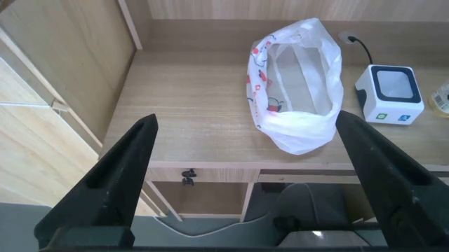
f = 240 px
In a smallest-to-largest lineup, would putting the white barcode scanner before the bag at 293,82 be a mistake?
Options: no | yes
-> no
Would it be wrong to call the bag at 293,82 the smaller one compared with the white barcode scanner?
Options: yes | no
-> yes
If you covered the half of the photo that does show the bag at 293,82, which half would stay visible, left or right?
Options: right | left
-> left
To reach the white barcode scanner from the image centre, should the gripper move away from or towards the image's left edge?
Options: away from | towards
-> away from
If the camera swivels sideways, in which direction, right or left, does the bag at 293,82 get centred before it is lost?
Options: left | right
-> right
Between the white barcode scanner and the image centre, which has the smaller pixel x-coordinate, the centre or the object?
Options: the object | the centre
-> the centre
